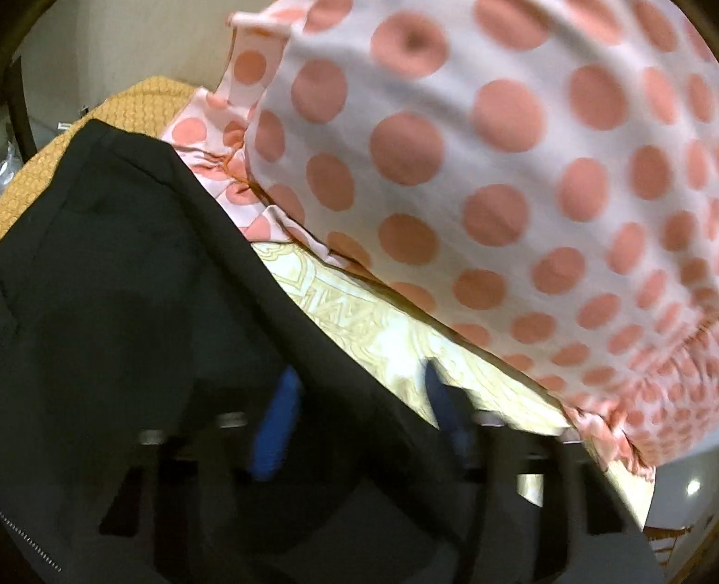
Q1. Report the depth value at the pants at pixel x=132, y=294.
A1. Seen from the camera, the pants at pixel x=132, y=294 lie at a depth of 3.9in.

Q2. Roughly how far is the surface at x=543, y=190 from the pants at pixel x=132, y=294 in the actual scene?
A2. The distance from the surface at x=543, y=190 to the pants at pixel x=132, y=294 is 7.2in.

Q3. Distance from the surface at x=221, y=328 to the surface at x=557, y=210?
A3. Measured point to point, the surface at x=557, y=210 and the surface at x=221, y=328 are 6.1in apart.

Q4. Which of the surface at x=543, y=190 and the surface at x=221, y=328 is at the greater distance from the camera?
A4. In terms of distance to the camera, between the surface at x=543, y=190 and the surface at x=221, y=328 the larger belongs to the surface at x=221, y=328.

Q5. Give me the depth of the surface at x=567, y=213.
A5. The surface at x=567, y=213 is at a depth of 3.6in.

Q6. How much distance separates the camera from the surface at x=557, y=210?
A6. In this image, the depth of the surface at x=557, y=210 is roughly 3.6in.

Q7. From where this photo was taken, how far away is the surface at x=220, y=383?
A7. The depth of the surface at x=220, y=383 is 4.1in.

Q8. Give the range difference of the surface at x=533, y=357 relative to the surface at x=508, y=102.
A8. The depth offset of the surface at x=533, y=357 relative to the surface at x=508, y=102 is 3.1in.

